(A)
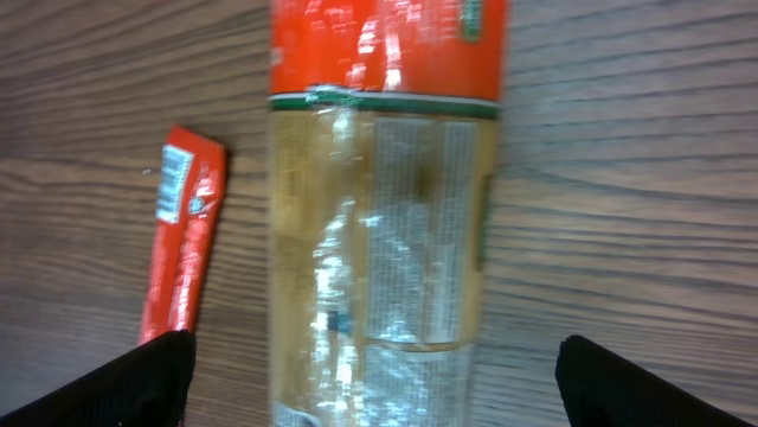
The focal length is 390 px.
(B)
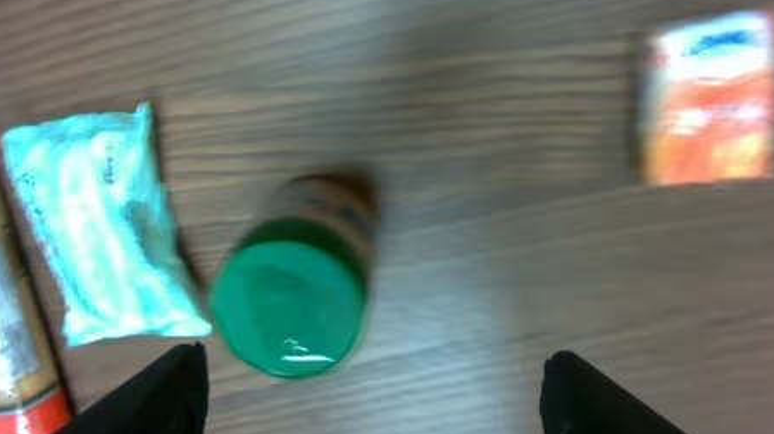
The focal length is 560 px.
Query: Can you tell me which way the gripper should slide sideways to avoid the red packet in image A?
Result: right
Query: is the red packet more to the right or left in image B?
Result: right
